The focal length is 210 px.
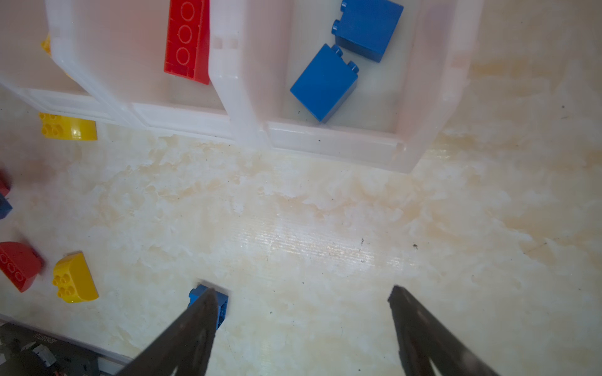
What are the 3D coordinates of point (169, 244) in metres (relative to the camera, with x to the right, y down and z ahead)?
(-0.160, 0.072, 0.251)

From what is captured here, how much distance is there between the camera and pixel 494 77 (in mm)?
156

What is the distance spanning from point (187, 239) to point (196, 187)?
0.06m

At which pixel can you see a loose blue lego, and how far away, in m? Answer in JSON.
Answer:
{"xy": [224, 304], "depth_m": 0.243}

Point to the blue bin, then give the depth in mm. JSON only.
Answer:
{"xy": [325, 139], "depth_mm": 148}

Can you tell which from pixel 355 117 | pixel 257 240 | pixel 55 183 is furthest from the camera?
pixel 55 183

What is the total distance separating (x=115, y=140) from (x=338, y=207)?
262 millimetres

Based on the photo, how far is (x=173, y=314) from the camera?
0.882 feet

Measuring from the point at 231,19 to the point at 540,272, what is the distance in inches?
11.04

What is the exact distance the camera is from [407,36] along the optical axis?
0.16 m

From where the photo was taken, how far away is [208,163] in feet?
0.72

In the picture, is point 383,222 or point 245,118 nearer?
point 245,118

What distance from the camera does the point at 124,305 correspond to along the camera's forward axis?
0.29 m

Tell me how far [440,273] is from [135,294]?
36.1cm

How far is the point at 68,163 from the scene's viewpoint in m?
0.27

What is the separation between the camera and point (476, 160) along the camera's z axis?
16.7cm

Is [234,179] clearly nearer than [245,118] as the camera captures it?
No

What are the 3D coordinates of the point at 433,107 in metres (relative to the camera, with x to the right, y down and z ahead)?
(0.064, -0.033, 0.104)

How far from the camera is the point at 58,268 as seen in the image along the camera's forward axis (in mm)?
277
